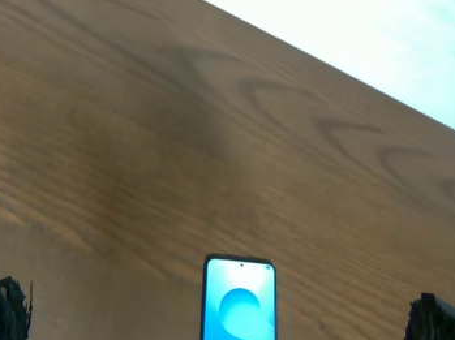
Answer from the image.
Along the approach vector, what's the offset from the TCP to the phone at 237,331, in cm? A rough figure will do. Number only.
22
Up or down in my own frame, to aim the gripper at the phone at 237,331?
down
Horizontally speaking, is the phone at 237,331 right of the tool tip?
Yep
